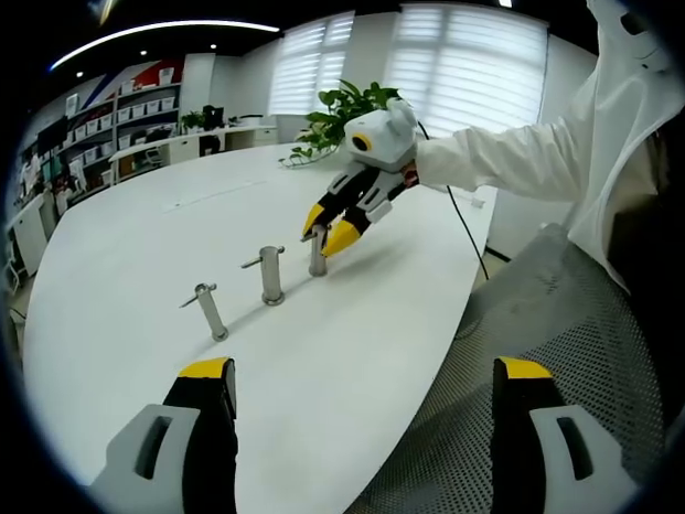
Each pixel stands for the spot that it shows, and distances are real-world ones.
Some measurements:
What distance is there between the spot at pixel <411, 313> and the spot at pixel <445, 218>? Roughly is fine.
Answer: Approx. 14 inches
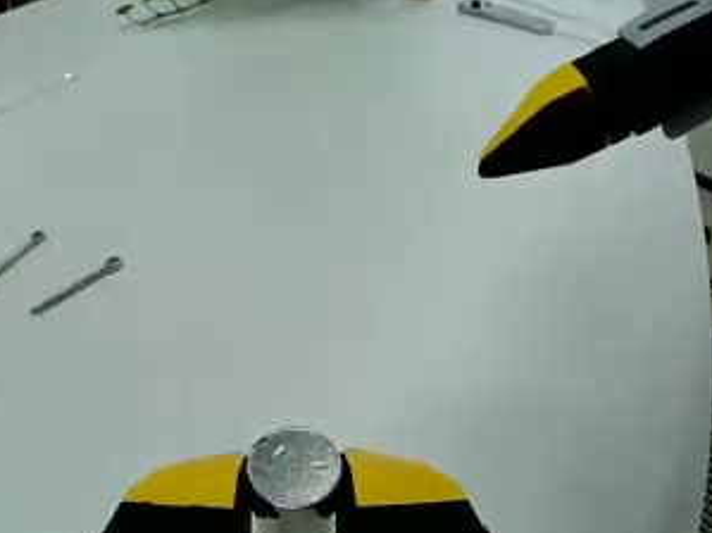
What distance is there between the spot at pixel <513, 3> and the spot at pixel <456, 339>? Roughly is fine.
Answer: Approx. 32 inches
